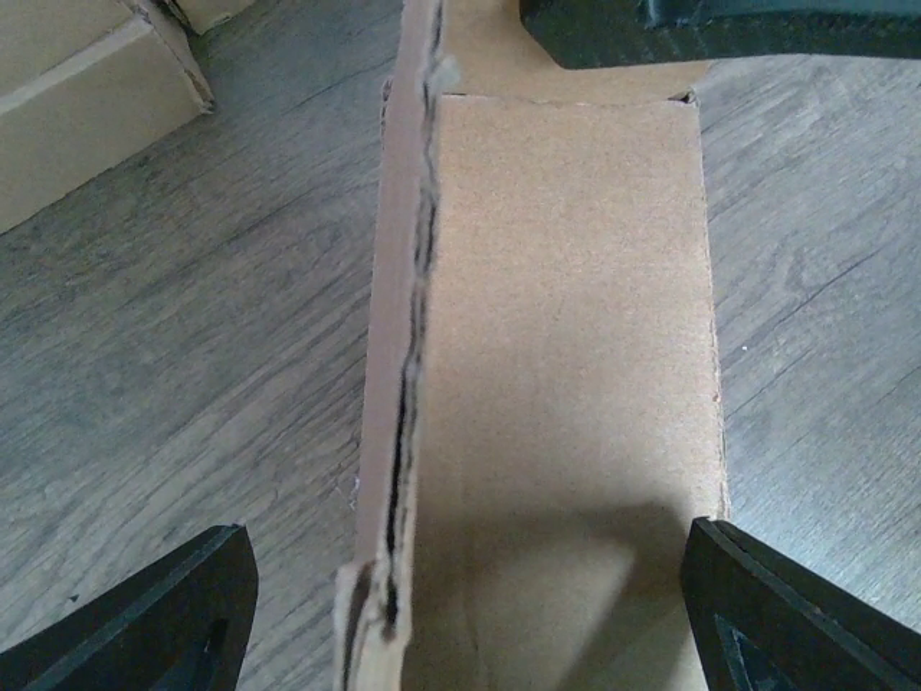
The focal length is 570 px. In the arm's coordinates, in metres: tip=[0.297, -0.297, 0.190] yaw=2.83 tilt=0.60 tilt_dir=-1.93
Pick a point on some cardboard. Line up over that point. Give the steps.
Cardboard: pixel (104, 104)
Where the gripper would land: (469, 555)
Offset right in the image ≈ -0.161 m
Offset up in the image ≈ 0.173 m
Image right, in the arm's axes = (cos(yaw), sin(yaw)) = (cos(2.83), sin(2.83)) = (-0.952, 0.307)
Image up, in the arm's axes = (-sin(yaw), cos(yaw)) = (-0.307, -0.952)
Move = offset right × image right + offset up × image up = -0.161 × (-0.952, 0.307) + 0.173 × (-0.307, -0.952) = (0.100, -0.214) m
New position = tip + move = (0.297, -0.297) + (0.100, -0.214) = (0.397, -0.511) m
Length of the move = √(0.100² + (-0.214)²) = 0.236 m
Lined up before moving (within 0.02 m)? 0.236 ≥ 0.02, so no
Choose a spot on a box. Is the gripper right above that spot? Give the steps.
Box: pixel (541, 432)
Where the gripper would land: (469, 555)
Offset right in the image ≈ 0.013 m
Offset up in the image ≈ 0.020 m
Image right, in the arm's axes = (cos(yaw), sin(yaw)) = (cos(2.83), sin(2.83)) = (-0.952, 0.307)
Image up, in the arm's axes = (-sin(yaw), cos(yaw)) = (-0.307, -0.952)
Move = offset right × image right + offset up × image up = 0.013 × (-0.952, 0.307) + 0.020 × (-0.307, -0.952) = (-0.019, -0.015) m
New position = tip + move = (0.297, -0.297) + (-0.019, -0.015) = (0.278, -0.312) m
Length of the move = √((-0.019)² + (-0.015)²) = 0.024 m
Lined up (within 0.02 m)? 0.024 ≥ 0.02, so no
